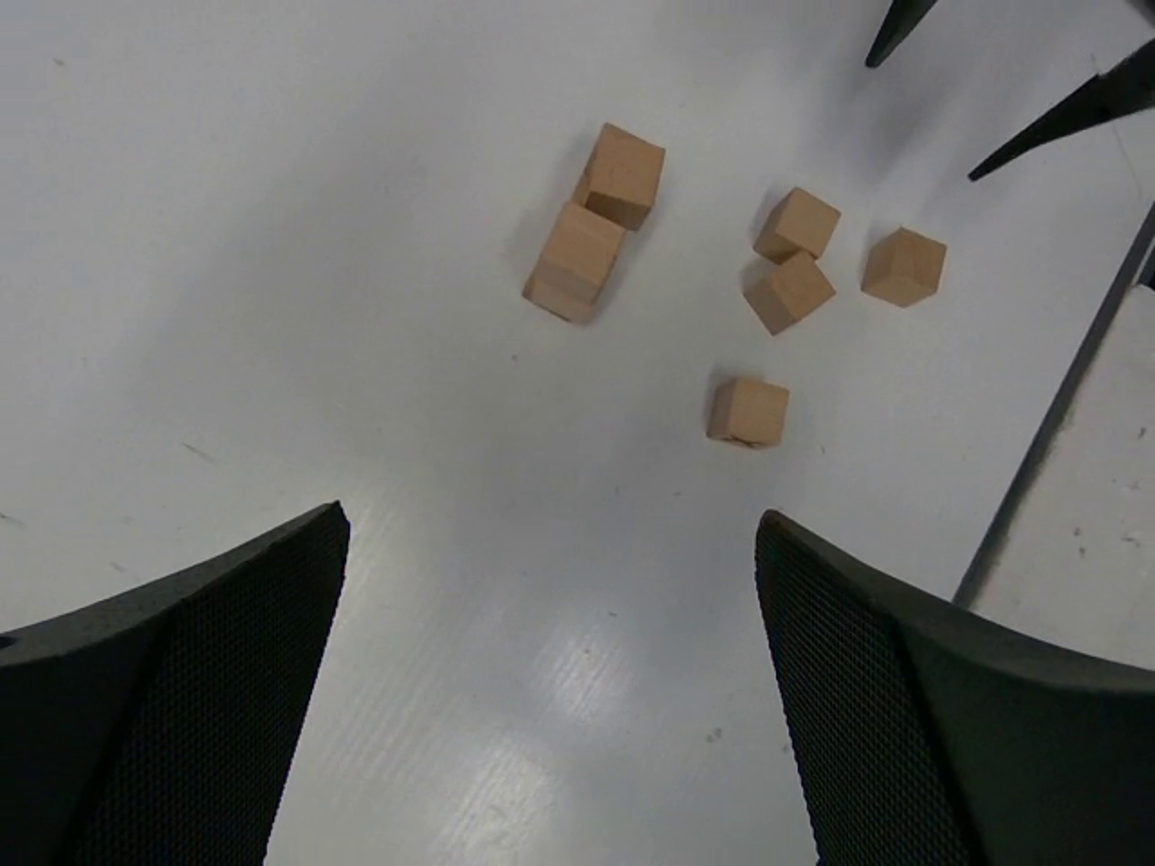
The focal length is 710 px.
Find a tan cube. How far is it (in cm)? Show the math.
Position in the image: (748, 415)
Opposite edges: (712, 405), (783, 419)
Size in the image = sqrt((783 - 712)^2 + (419 - 405)^2) = 72 px
Physical size ≈ 3.7 cm
Distance from the camera = focal length * physical size / size in the image = 710 * 3.7 / 72 = 36.5 cm
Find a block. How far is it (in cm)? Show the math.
Position in the image: (905, 266)
Opposite edges: (891, 303), (919, 234)
Size in the image = sqrt((919 - 891)^2 + (303 - 234)^2) = 74 px
Physical size ≈ 3.9 cm
Distance from the camera = focal length * physical size / size in the image = 710 * 3.9 / 74 = 37.4 cm
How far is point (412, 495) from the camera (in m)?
0.354
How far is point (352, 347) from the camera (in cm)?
35.8
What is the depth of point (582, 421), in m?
0.373
